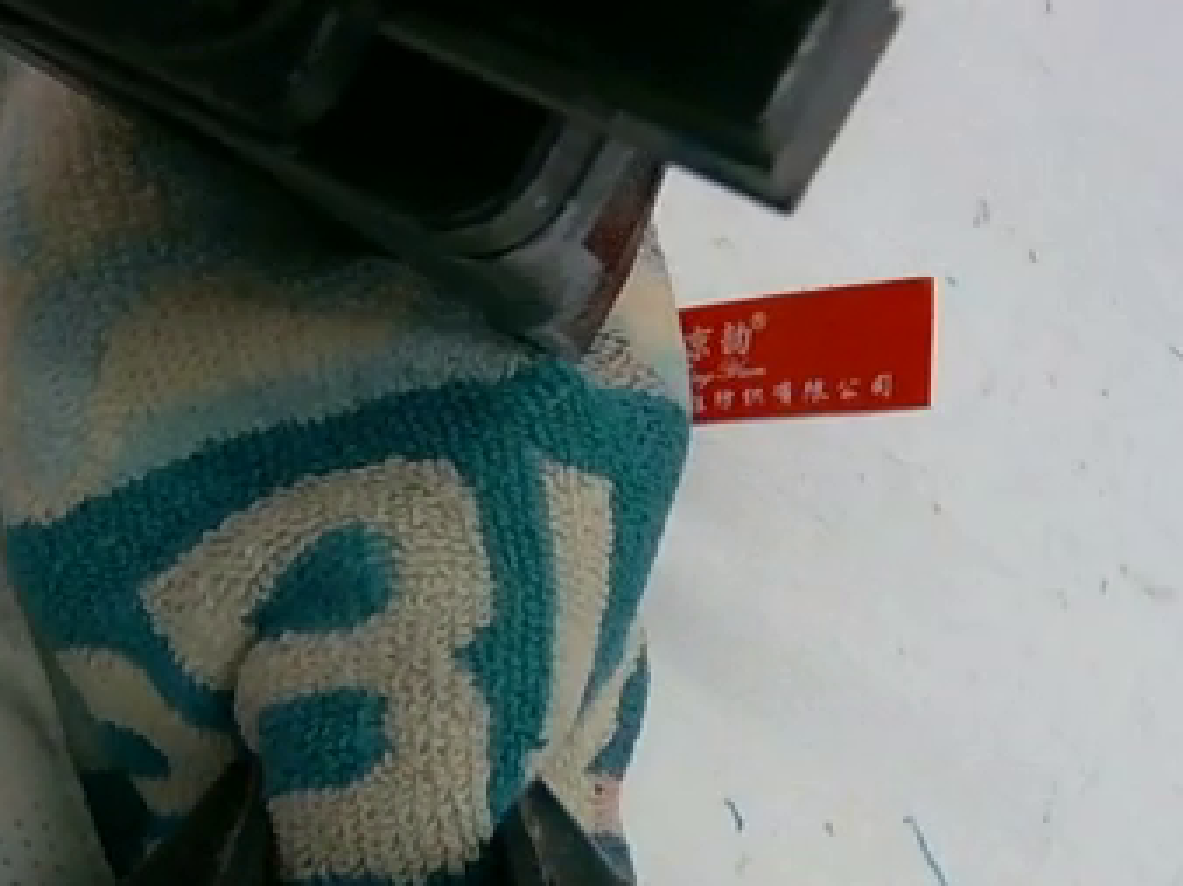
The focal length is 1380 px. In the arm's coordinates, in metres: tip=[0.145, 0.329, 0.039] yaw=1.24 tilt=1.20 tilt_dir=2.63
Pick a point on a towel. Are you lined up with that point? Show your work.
Towel: pixel (327, 534)
Spot straight below the gripper: (386, 800)
Offset right in the picture ≈ -0.018 m
Offset up in the picture ≈ 0.019 m
Picture right, in the arm's axes = (cos(yaw), sin(yaw)) = (cos(1.24), sin(1.24)) = (0.325, 0.946)
Picture up, in the arm's axes = (-sin(yaw), cos(yaw)) = (-0.946, 0.325)
Move = offset right · picture right + offset up · picture up = -0.018 · (0.325, 0.946) + 0.019 · (-0.946, 0.325) = (-0.024, -0.011) m
Goal = tip + move = (0.145, 0.329) + (-0.024, -0.011) = (0.121, 0.318) m
Distance to move = √((-0.024)² + (-0.011)²) = 0.026 m
Lined up (within 0.02 m)? 0.026 ≥ 0.02, so no
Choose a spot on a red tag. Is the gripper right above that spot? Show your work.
Red tag: pixel (848, 348)
Spot straight below the gripper: (386, 800)
Offset right in the picture ≈ 0.046 m
Offset up in the picture ≈ 0.052 m
Picture right, in the arm's axes = (cos(yaw), sin(yaw)) = (cos(1.24), sin(1.24)) = (0.325, 0.946)
Picture up, in the arm's axes = (-sin(yaw), cos(yaw)) = (-0.946, 0.325)
Move = offset right · picture right + offset up · picture up = 0.046 · (0.325, 0.946) + 0.052 · (-0.946, 0.325) = (-0.034, 0.060) m
Goal = tip + move = (0.145, 0.329) + (-0.034, 0.060) = (0.111, 0.389) m
Distance to move = √((-0.034)² + 0.060²) = 0.069 m
Lined up (within 0.02 m)? 0.069 ≥ 0.02, so no
